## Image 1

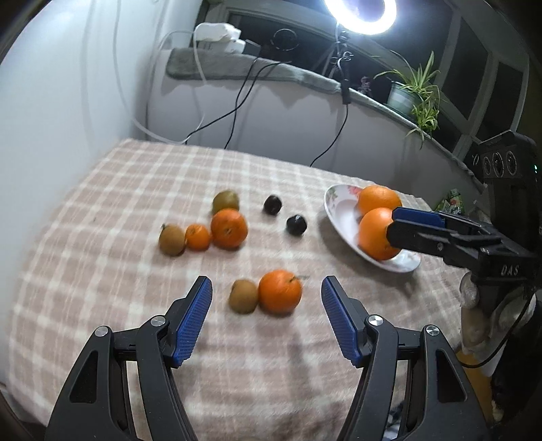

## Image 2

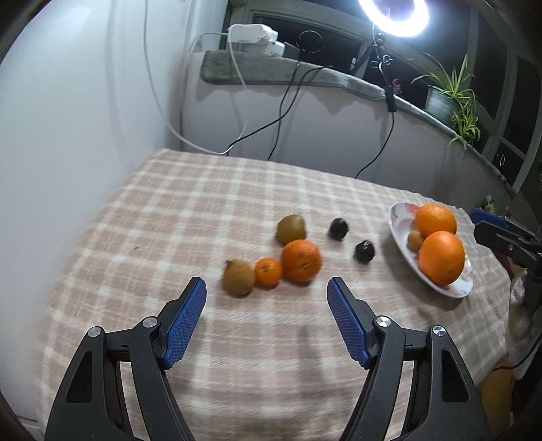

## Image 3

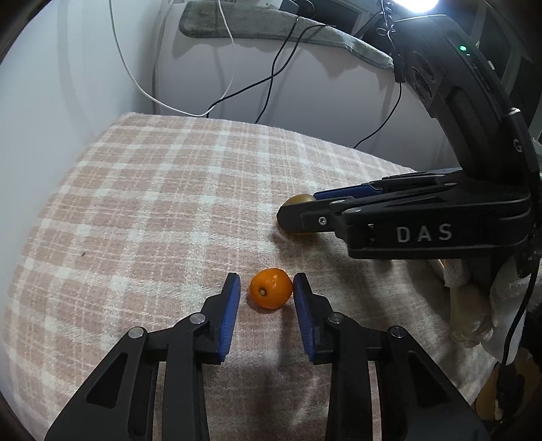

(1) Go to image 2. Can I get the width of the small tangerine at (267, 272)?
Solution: Approximately 2.4 centimetres.
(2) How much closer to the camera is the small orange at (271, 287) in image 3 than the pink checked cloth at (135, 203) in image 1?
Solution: 11.3 centimetres.
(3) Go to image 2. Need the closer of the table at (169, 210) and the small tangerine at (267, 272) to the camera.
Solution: The small tangerine.
